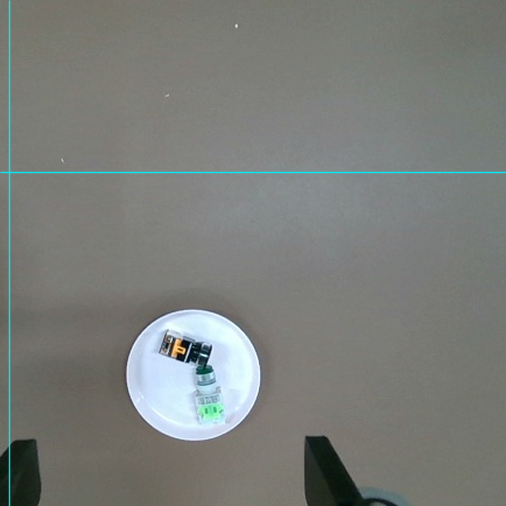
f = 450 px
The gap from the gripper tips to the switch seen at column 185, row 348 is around 44.3cm.
